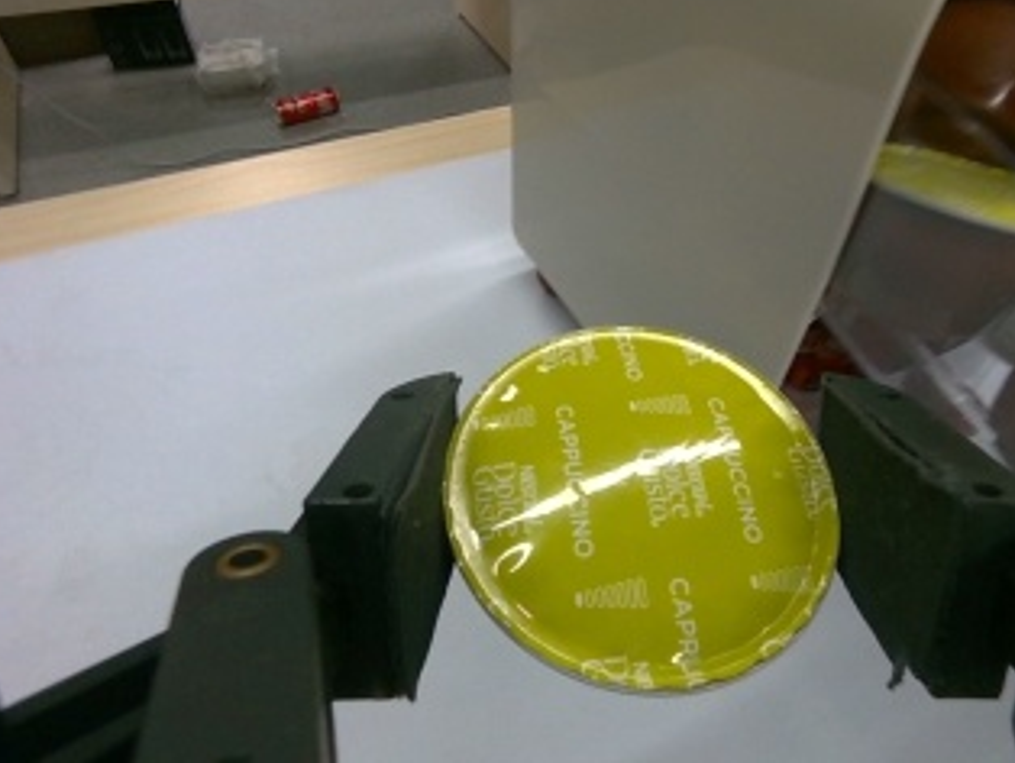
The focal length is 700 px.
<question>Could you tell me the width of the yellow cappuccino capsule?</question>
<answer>~0.049 meters.</answer>
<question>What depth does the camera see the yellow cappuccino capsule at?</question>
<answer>~0.090 meters.</answer>
